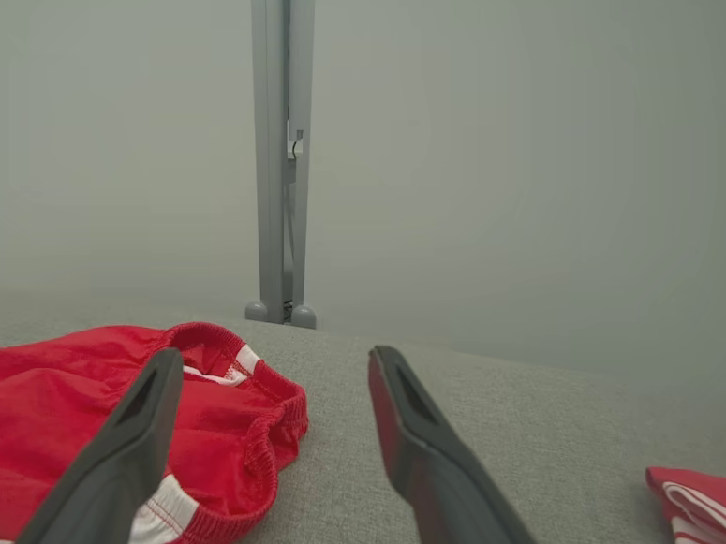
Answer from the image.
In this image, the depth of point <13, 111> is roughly 65.3 centimetres.
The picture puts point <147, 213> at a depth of 68.6 centimetres.
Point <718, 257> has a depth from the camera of 60.5 centimetres.
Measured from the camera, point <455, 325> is 69.0 centimetres away.
